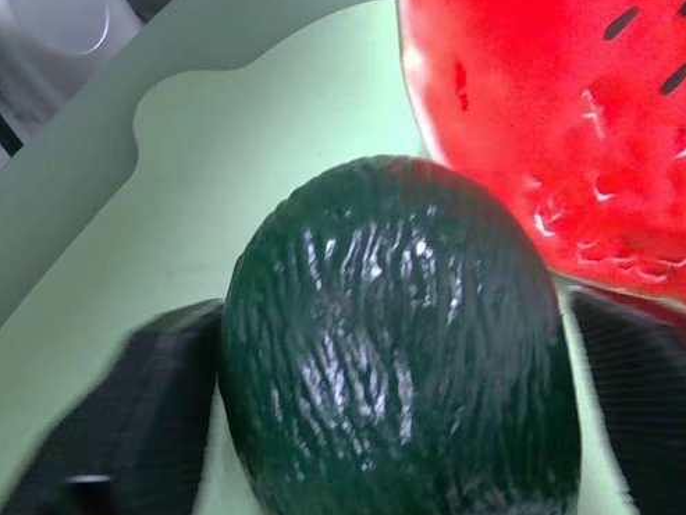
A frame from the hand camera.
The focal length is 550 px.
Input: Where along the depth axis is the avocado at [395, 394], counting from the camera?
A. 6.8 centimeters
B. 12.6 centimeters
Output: A.
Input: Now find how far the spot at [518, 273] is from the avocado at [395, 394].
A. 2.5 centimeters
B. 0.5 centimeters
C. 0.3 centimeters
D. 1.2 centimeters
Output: A.
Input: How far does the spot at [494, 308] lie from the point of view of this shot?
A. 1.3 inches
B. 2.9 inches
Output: B.
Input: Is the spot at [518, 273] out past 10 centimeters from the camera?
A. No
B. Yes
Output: A.
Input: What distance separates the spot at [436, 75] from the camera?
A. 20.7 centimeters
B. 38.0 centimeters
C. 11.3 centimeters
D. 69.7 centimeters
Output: C.
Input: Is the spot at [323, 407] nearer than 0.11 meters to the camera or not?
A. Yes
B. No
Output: A.
